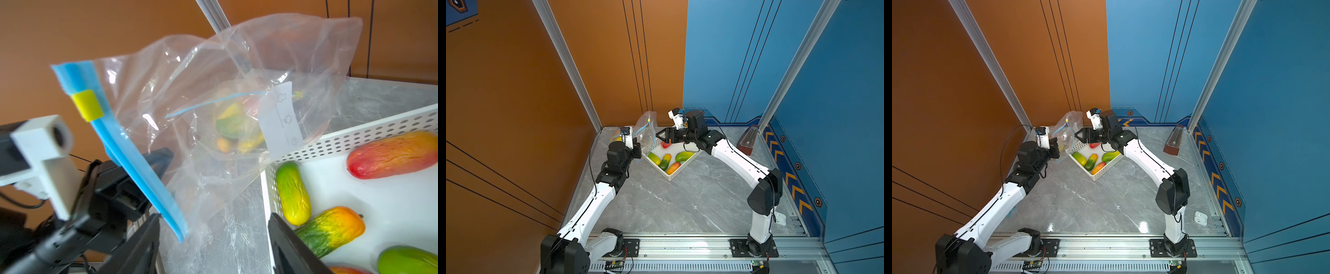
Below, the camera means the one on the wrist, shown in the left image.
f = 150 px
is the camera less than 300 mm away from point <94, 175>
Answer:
yes
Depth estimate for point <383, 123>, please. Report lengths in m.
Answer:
0.247 m
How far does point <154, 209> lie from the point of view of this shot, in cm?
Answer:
31.5 cm
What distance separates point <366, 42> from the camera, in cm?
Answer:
32.8 cm
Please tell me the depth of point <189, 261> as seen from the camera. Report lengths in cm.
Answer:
42.4 cm
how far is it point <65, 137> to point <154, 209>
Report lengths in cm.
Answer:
22.3 cm
